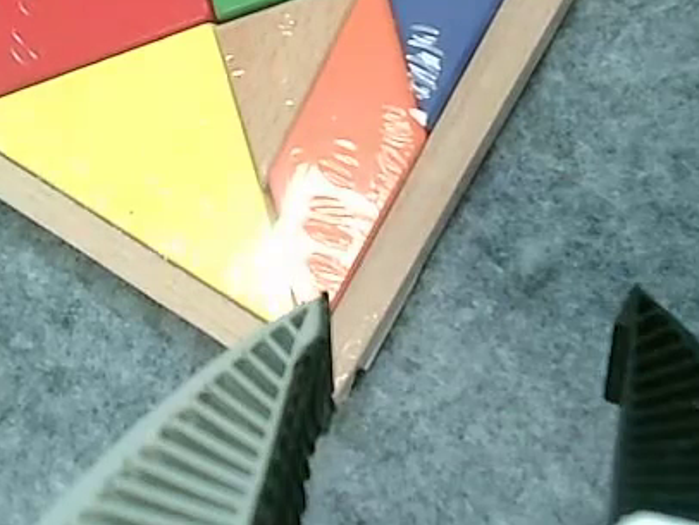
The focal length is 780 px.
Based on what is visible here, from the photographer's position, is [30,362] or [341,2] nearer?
[341,2]

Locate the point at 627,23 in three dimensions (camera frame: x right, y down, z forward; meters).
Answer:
(0.051, -0.044, 0.138)

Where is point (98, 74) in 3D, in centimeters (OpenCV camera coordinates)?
(-5.1, -3.8, 16.1)

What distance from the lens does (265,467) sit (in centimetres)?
9.0

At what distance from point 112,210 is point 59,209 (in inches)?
0.51

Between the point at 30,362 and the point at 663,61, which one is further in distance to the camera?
the point at 30,362

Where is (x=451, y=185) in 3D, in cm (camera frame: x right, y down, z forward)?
(1.9, -1.5, 14.6)

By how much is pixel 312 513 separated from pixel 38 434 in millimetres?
69

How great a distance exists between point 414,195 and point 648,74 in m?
0.049

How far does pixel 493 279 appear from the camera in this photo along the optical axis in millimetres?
155

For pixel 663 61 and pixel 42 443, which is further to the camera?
pixel 42 443

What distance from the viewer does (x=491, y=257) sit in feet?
0.507

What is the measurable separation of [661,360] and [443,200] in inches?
2.14

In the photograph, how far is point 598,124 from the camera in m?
0.144

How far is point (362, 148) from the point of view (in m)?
0.149

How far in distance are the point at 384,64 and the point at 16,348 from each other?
11.3cm

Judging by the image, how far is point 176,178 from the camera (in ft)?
0.529

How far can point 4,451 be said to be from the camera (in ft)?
0.653

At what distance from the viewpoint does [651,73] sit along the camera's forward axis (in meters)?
0.139

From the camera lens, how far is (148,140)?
16.1 cm

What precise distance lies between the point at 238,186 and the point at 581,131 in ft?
0.223
